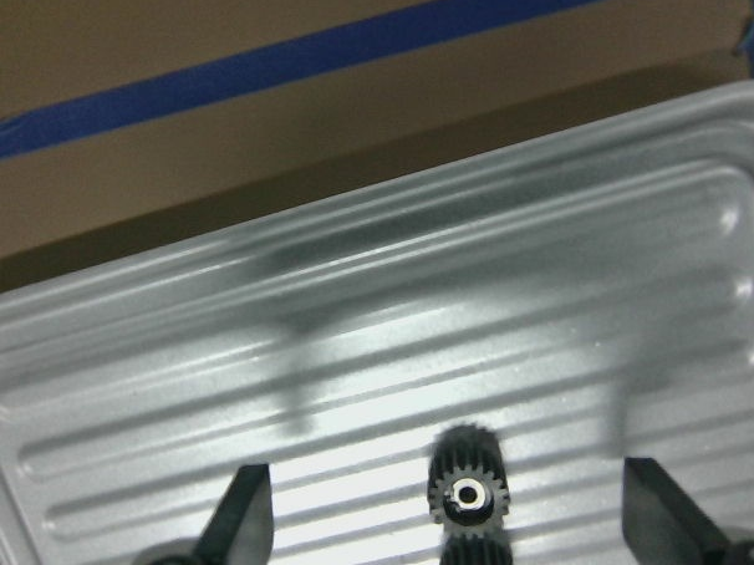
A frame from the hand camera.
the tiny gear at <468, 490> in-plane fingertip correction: 7 millimetres right; 4 millimetres down.
